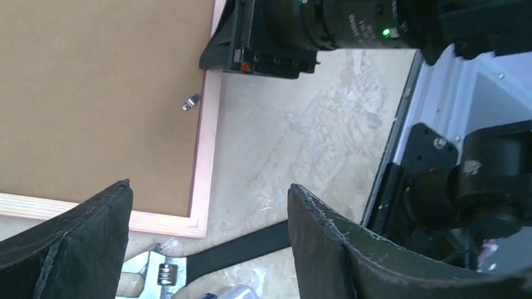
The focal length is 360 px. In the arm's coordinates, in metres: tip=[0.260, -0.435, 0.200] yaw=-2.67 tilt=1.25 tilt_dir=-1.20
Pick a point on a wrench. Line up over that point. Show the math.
Wrench: pixel (167, 273)
Where the gripper would land: (154, 238)
Error right in the image ≈ 0.012 m
Error up in the image ≈ -0.026 m
Image right, in the arm's axes = (cos(yaw), sin(yaw)) = (cos(-2.67), sin(-2.67)) = (-0.891, -0.454)
Image up, in the arm's axes = (-sin(yaw), cos(yaw)) = (0.454, -0.891)
Move = error right × image right + error up × image up = 0.012 × (-0.891, -0.454) + (-0.026) × (0.454, -0.891) = (-0.022, 0.018) m
New position = tip + move = (0.260, -0.435) + (-0.022, 0.018) = (0.238, -0.417) m
Length of the move = √((-0.022)² + 0.018²) = 0.028 m
Lined up before moving (within 0.02 m)? 0.028 ≥ 0.02, so no
